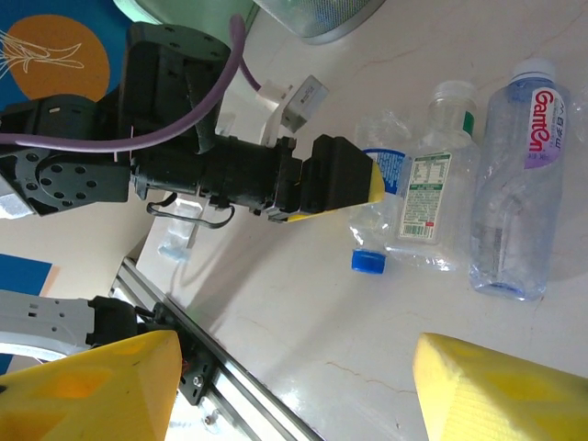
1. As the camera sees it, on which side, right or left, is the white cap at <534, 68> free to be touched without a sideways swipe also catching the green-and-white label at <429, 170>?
right
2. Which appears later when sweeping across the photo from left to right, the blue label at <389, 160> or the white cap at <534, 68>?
the white cap
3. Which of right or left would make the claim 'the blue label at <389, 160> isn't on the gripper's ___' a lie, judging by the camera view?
right
